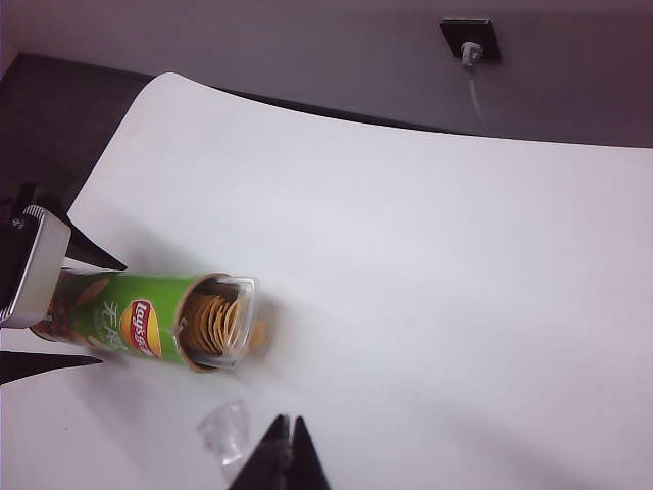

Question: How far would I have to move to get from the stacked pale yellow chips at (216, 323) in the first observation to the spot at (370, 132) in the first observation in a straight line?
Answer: 7.6 inches.

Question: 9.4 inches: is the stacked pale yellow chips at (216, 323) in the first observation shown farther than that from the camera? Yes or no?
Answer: Yes.

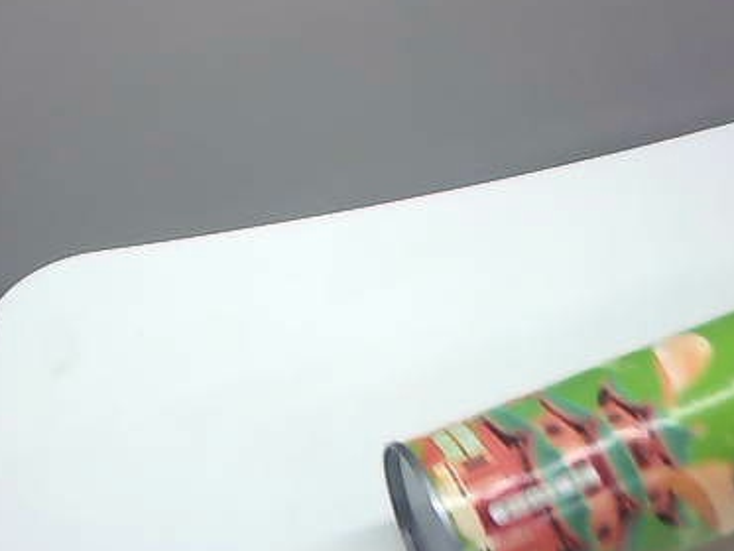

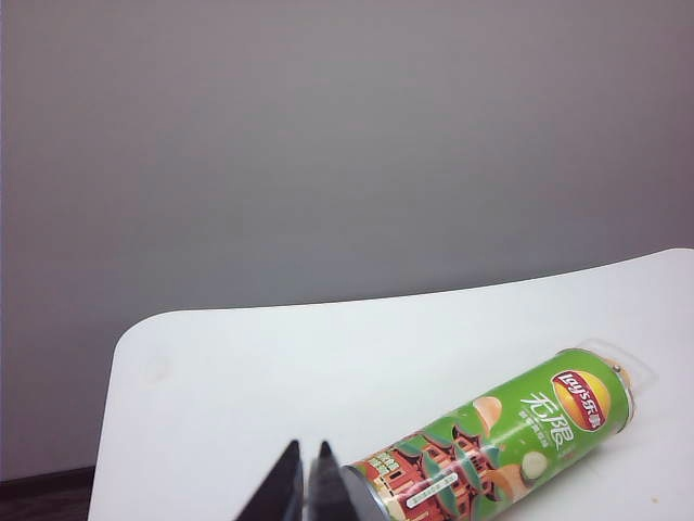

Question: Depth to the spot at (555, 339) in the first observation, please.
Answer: 10.0 inches.

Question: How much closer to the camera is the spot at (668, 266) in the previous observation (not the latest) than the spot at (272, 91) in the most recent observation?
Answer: 10.9 inches.

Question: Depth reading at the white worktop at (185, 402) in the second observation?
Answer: 15.3 inches.

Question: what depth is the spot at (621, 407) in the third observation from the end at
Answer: 9.0 inches.

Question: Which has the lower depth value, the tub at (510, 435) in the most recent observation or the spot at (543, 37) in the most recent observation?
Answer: The tub at (510, 435) in the most recent observation.

